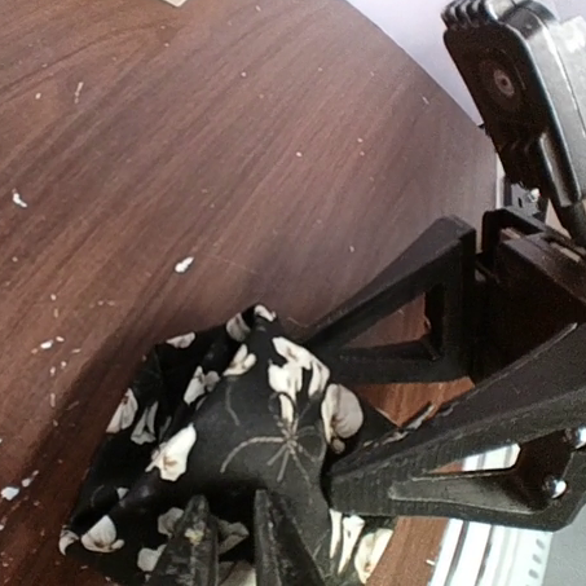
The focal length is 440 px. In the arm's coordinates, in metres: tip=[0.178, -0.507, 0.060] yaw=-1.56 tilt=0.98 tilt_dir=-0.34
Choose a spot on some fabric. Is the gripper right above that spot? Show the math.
Fabric: pixel (230, 412)
Where the gripper would land: (237, 510)
Offset right in the picture: about -0.007 m
Offset up in the picture: about 0.022 m
Picture right, in the arm's axes = (cos(yaw), sin(yaw)) = (cos(-1.56), sin(-1.56)) = (0.011, -1.000)
Picture up, in the arm's axes = (-sin(yaw), cos(yaw)) = (1.000, 0.011)
Move = offset right * picture right + offset up * picture up = -0.007 * (0.011, -1.000) + 0.022 * (1.000, 0.011) = (0.022, 0.007) m
Target = tip + move = (0.178, -0.507) + (0.022, 0.007) = (0.200, -0.500) m
Length of the move = sqrt(0.022^2 + 0.007^2) = 0.023 m
Lined up (within 0.02 m)? 0.023 >= 0.02, so no
